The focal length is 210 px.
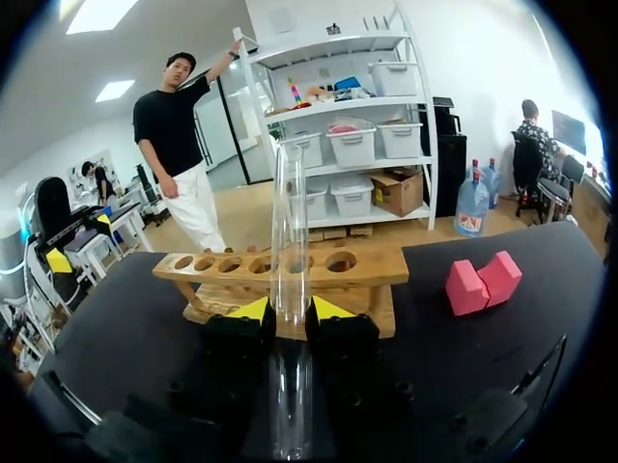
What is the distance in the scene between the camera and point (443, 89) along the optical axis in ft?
3.661

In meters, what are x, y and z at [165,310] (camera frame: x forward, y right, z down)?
(0.237, -0.192, 0.127)

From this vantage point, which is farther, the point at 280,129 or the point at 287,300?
the point at 280,129

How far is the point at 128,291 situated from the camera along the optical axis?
0.285m

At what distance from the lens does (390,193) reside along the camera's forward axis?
4.313 ft

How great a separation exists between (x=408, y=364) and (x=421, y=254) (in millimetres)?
150

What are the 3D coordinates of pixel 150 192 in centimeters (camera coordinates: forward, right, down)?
(325.3, -288.6, -63.3)

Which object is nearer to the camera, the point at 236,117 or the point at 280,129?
the point at 280,129

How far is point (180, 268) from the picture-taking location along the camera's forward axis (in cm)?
18.5

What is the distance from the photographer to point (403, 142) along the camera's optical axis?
108.2 centimetres

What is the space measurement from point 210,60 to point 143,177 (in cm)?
255.8

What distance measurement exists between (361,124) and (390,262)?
3.746 feet

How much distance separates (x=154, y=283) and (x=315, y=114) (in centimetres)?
167.9

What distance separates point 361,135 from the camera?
3.439 ft

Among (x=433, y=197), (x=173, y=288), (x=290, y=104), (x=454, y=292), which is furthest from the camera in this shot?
(x=290, y=104)

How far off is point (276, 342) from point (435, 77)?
2048 mm

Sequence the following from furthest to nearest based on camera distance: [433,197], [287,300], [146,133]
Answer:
[433,197]
[146,133]
[287,300]

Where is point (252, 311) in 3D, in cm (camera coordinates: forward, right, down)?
(9.6, -2.2, 4.5)

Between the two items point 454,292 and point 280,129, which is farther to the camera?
point 280,129

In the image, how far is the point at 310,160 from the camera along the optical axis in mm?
1321

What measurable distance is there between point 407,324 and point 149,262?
0.486m

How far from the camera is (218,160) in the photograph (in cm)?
351.8

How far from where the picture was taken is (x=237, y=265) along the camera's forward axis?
6.68 inches
